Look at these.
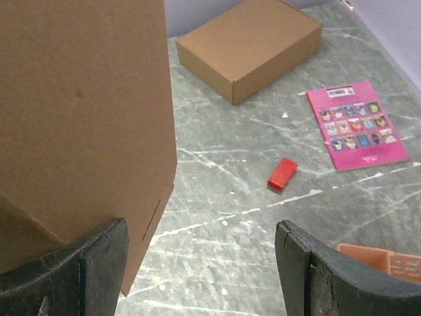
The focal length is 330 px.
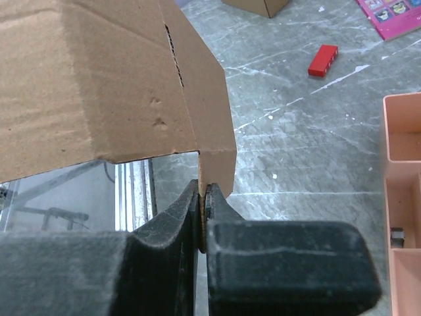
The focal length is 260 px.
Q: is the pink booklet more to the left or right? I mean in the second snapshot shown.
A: right
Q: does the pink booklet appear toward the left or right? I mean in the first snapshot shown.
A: right
